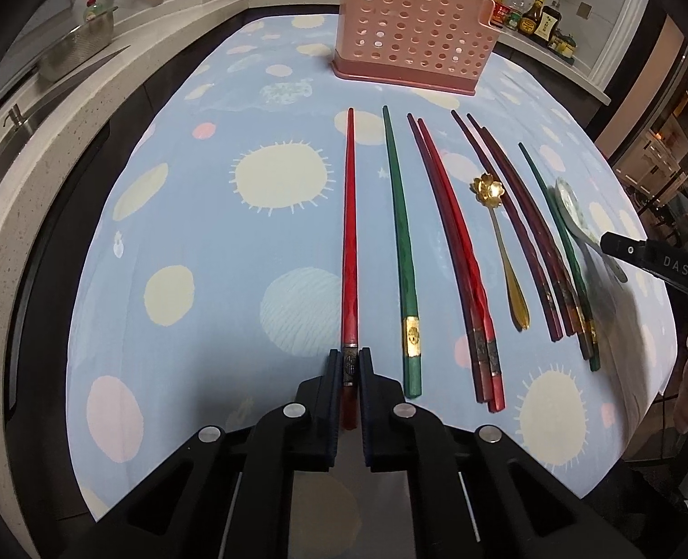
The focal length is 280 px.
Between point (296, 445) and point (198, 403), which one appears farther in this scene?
point (198, 403)

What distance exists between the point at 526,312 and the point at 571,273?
77mm

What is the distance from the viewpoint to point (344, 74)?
0.24 meters

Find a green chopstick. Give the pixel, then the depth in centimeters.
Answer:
(401, 243), 15.7 centimeters

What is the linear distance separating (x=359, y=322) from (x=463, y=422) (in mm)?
75

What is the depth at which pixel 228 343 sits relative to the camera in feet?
0.41

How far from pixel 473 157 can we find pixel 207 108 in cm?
24.6

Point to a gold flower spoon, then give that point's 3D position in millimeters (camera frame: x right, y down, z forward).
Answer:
[503, 243], at (109, -25, 168)

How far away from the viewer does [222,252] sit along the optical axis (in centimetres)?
14.4

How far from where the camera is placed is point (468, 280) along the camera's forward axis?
0.15 metres

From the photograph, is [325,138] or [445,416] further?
[325,138]

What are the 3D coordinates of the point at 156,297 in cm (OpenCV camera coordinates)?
(-10.4, 1.0, 12.9)

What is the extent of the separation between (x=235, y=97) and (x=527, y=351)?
0.32 meters

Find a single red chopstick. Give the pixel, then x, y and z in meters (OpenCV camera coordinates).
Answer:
(349,216), at (0.003, -0.037, 0.162)

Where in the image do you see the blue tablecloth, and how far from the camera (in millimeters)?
(190, 208), 154 millimeters

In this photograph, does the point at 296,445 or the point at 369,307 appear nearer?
the point at 296,445

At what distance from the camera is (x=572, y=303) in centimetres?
15.2

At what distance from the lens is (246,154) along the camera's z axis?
177mm

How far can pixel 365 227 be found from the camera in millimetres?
160

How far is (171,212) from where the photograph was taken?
0.496 feet

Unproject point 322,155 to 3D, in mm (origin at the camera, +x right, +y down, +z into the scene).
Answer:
(-16, -88, 184)
